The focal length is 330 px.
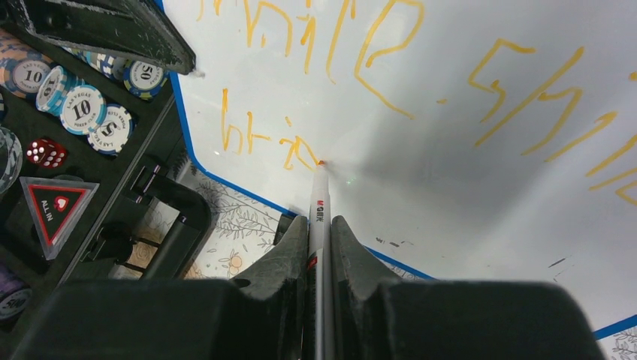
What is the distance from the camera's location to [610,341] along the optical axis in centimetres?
22.5

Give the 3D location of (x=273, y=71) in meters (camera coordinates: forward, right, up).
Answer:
(0.161, -0.024, 0.056)

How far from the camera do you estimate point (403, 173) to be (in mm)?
165

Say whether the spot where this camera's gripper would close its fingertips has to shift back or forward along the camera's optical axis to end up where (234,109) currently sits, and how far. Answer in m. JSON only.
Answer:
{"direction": "forward", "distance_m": 0.045}

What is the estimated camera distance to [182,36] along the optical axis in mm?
169

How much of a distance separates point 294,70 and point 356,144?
47 millimetres

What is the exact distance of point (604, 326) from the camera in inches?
6.95

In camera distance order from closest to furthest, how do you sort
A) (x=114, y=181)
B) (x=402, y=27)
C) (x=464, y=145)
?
(x=402, y=27), (x=464, y=145), (x=114, y=181)

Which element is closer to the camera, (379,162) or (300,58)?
(300,58)

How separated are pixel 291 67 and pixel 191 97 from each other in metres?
0.083

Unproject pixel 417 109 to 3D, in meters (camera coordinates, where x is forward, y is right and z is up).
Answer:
(0.137, 0.040, 0.032)

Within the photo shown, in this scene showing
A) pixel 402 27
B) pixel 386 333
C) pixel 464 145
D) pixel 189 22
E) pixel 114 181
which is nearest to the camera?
pixel 386 333

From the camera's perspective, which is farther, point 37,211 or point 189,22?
point 37,211

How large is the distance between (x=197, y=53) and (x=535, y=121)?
162mm

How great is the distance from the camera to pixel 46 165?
253 millimetres

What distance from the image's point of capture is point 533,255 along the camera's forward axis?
0.535 feet

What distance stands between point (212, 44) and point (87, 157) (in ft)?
0.533

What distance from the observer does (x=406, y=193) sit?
0.571ft

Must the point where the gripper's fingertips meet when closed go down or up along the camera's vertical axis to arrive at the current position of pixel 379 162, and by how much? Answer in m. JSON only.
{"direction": "up", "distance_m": 0.030}

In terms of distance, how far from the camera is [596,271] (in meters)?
0.152

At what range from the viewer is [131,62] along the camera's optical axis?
253 mm

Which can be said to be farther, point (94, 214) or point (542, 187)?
point (94, 214)

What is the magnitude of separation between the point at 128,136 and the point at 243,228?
0.377 ft

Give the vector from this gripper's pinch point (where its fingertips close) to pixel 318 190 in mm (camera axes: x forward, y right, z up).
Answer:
(11, -1, 15)

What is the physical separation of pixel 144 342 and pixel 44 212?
0.300 meters

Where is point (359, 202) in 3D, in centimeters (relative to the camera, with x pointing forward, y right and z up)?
(20.0, 2.3, -1.1)

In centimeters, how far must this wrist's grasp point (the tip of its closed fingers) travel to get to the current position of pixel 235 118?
9.3
